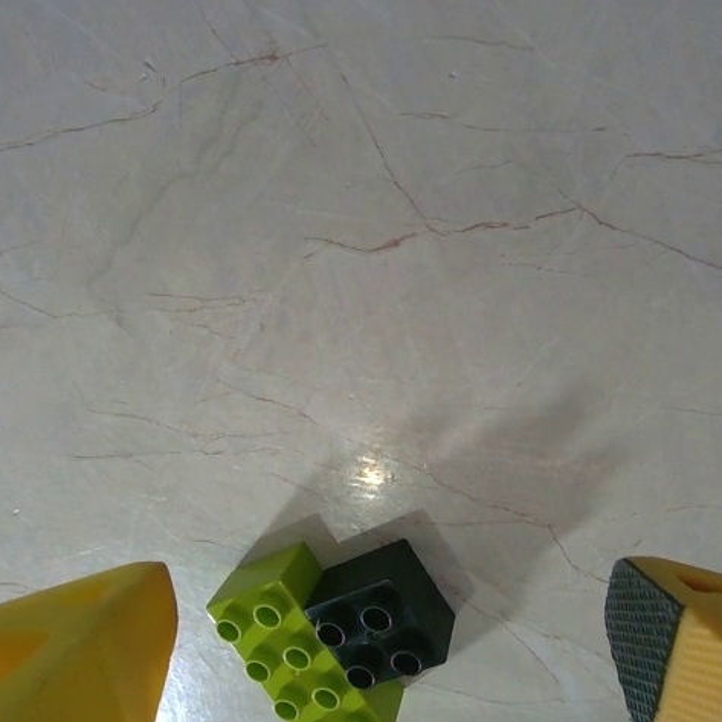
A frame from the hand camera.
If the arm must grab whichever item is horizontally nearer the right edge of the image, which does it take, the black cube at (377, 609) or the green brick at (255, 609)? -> the black cube
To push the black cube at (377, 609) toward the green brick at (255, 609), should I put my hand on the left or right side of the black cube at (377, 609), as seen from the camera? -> right
